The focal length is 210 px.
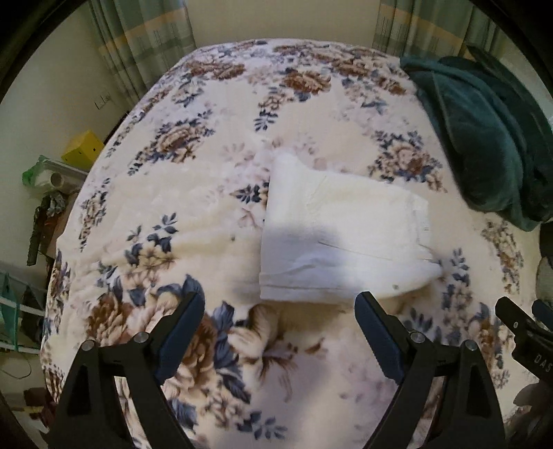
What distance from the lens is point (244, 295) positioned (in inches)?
8.64

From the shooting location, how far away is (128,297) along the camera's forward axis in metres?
0.21

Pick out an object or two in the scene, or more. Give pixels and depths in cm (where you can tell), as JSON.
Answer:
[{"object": "yellow box", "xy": [82, 148]}, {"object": "floral bedspread", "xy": [194, 193], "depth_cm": 26.9}]

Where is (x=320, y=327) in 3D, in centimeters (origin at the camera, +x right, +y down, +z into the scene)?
(4.5, 10.0, 20.7)

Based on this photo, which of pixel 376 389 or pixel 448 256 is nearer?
pixel 376 389

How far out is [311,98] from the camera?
0.36 m

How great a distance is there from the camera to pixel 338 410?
0.17m

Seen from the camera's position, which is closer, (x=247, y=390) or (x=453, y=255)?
(x=247, y=390)

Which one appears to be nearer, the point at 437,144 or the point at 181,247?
the point at 181,247

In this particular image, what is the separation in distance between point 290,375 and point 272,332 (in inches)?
2.04

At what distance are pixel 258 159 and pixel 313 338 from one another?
24.5cm

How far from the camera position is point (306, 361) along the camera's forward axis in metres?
0.19

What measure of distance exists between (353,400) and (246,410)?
0.12 metres

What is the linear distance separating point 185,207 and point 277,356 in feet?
0.71

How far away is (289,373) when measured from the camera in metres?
0.19

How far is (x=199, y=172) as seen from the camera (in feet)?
0.93

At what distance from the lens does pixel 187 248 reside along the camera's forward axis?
23.9cm

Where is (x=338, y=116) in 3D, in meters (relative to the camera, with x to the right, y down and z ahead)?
(0.109, -0.216, 0.335)
